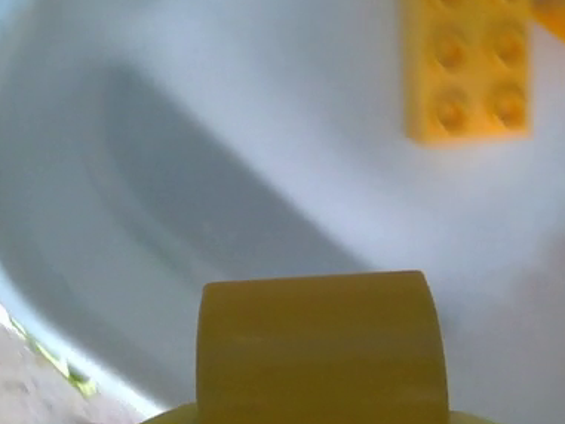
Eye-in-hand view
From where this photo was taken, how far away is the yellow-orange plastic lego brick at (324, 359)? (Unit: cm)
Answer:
7.1 centimeters
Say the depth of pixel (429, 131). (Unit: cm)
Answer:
15.6 centimeters
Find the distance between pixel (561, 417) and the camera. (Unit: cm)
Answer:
14.4 centimeters
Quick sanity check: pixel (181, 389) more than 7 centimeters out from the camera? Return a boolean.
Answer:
true
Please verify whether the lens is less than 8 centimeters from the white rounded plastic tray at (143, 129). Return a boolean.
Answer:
false
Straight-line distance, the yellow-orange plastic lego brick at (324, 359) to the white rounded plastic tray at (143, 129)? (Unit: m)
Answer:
0.116 meters
